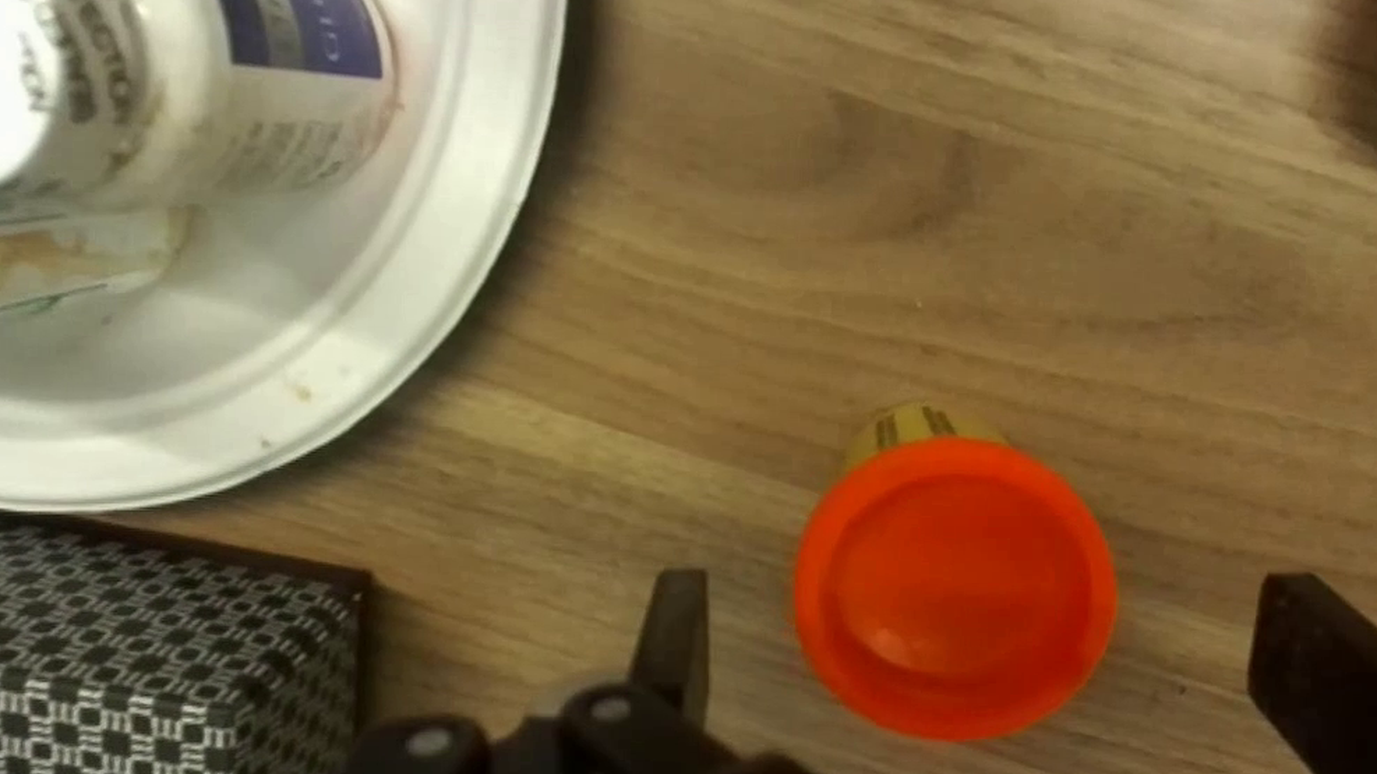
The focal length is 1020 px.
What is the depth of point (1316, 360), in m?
0.20
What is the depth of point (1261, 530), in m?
0.21
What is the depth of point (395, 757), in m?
0.10
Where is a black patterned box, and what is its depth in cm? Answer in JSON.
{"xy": [103, 670], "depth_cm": 17.3}
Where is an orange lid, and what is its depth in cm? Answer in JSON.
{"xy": [953, 592], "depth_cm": 16.4}
